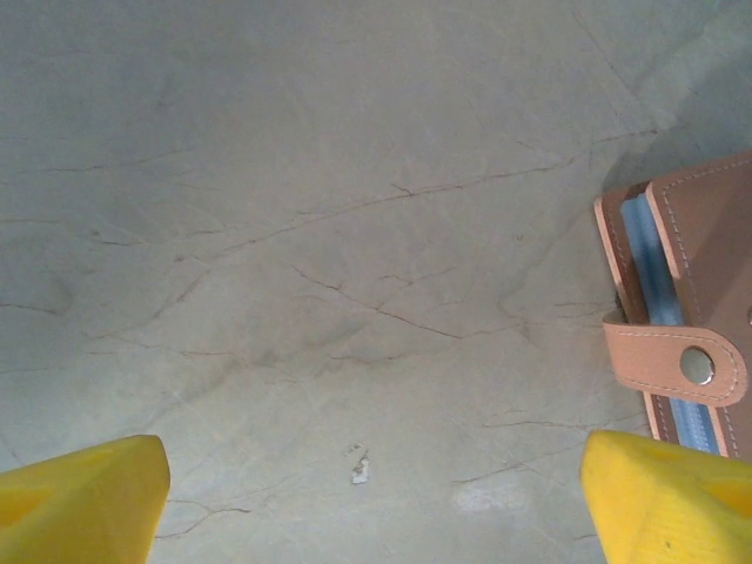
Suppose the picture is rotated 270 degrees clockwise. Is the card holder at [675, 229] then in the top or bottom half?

top

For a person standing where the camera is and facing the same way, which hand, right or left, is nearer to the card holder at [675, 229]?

right

